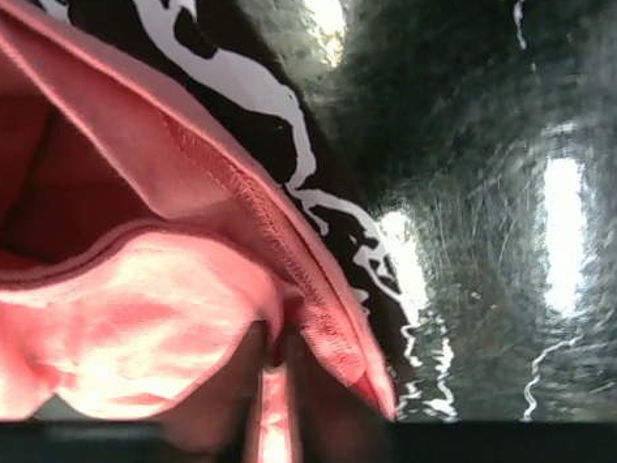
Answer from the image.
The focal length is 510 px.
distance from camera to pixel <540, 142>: 3.8 in
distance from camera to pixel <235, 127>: 4.5 in
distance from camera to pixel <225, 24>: 3.8 in
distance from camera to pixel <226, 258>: 4.9 in
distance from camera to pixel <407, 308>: 5.8 in
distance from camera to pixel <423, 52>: 3.5 in
